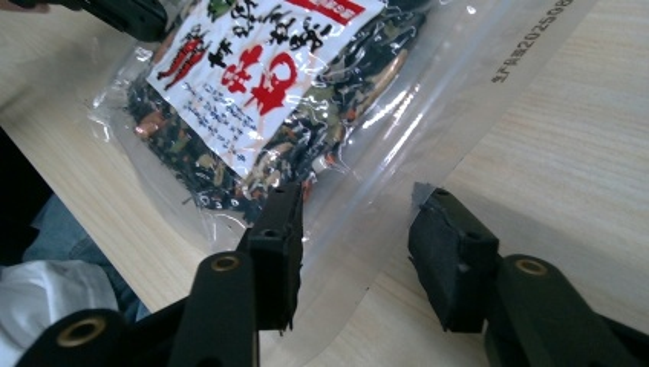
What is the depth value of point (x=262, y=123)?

5.8 inches

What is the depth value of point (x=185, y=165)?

6.5 inches

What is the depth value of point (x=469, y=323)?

2.8 inches

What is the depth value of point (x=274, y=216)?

3.2 inches

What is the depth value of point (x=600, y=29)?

4.5 inches

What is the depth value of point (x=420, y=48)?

5.4 inches

